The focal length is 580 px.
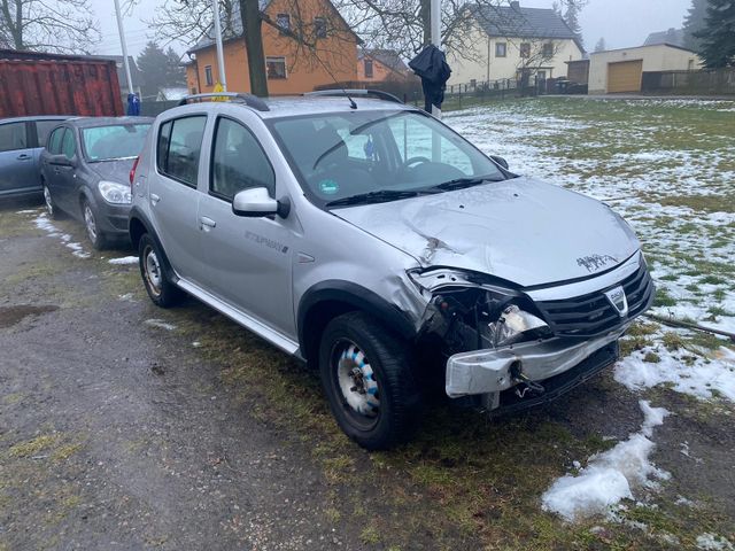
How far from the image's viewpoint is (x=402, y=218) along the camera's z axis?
3.20 meters

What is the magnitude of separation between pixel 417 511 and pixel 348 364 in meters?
0.85

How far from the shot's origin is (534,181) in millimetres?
4129

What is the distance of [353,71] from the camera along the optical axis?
1576 inches

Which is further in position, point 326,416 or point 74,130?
point 74,130

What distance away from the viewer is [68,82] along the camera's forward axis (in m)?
13.8

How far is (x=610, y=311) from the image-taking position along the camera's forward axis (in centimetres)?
290

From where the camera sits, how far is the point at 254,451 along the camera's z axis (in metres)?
3.34

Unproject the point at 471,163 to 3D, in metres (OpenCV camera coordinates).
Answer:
(0.77, -0.83, 4.31)

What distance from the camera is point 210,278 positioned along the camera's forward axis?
441cm

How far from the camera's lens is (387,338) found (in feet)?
9.69

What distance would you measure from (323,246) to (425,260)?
0.67m

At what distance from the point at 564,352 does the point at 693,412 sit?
4.15 ft

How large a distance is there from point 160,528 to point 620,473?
2.28 m

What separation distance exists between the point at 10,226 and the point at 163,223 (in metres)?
6.31

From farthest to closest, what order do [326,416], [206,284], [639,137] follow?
[639,137]
[206,284]
[326,416]

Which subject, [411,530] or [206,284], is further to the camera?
[206,284]

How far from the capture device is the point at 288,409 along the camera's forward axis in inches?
148

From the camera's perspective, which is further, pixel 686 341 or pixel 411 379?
pixel 686 341

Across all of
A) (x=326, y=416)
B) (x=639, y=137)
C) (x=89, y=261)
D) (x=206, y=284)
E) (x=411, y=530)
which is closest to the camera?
(x=411, y=530)

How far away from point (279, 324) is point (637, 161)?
407 inches

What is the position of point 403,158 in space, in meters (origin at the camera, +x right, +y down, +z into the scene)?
(0.26, -0.83, 4.16)

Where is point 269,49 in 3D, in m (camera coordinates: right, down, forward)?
(-6.64, -15.25, 39.53)
